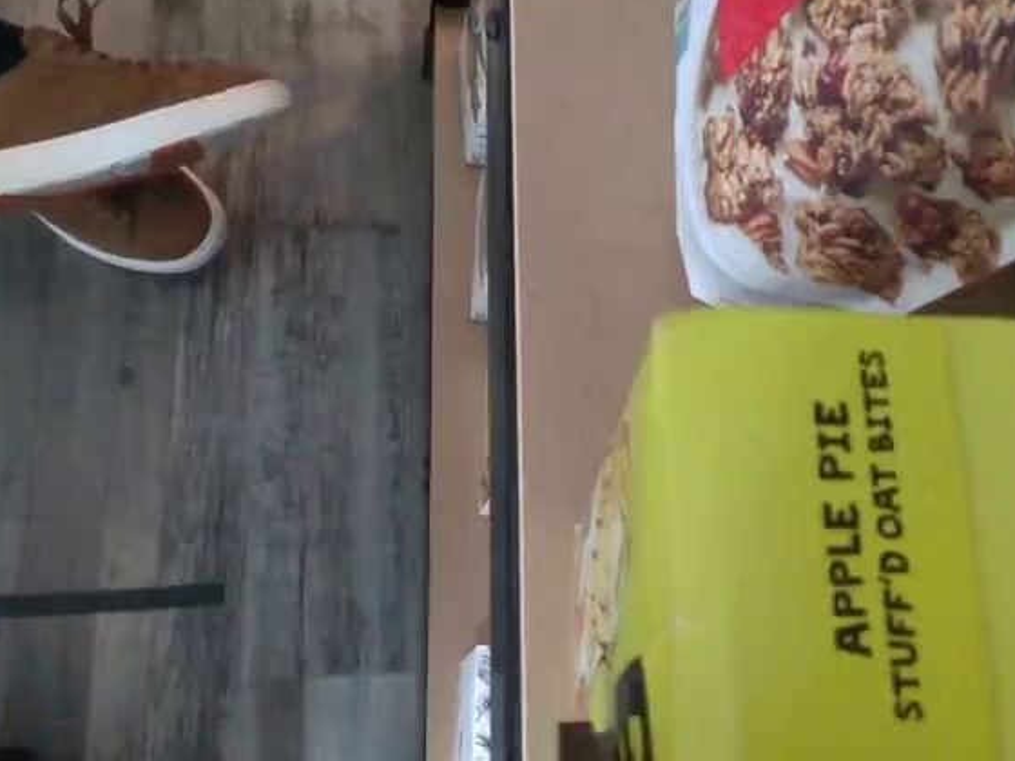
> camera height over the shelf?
27.3 cm
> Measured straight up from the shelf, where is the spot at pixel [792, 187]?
5.8 cm
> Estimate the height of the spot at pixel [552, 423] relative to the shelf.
0.0 cm
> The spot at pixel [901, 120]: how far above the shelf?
9.3 cm
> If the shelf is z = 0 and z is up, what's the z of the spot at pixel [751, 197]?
4.4 cm
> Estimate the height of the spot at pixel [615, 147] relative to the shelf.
0.0 cm
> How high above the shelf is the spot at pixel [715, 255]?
2.0 cm
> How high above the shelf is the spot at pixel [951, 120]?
10.3 cm
